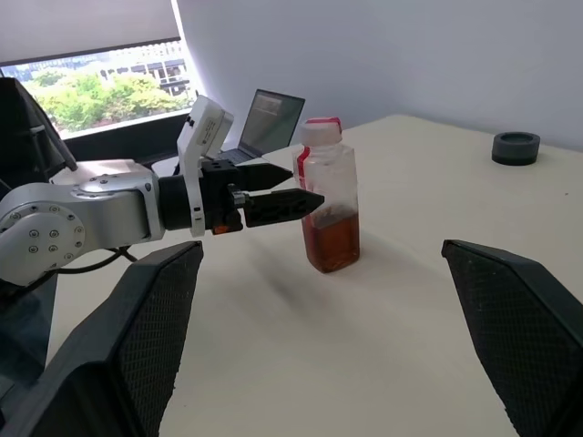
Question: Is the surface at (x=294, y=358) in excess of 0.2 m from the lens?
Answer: Yep

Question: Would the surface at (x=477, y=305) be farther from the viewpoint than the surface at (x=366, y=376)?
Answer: Nope

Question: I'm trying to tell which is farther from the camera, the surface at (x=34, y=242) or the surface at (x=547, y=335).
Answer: The surface at (x=34, y=242)

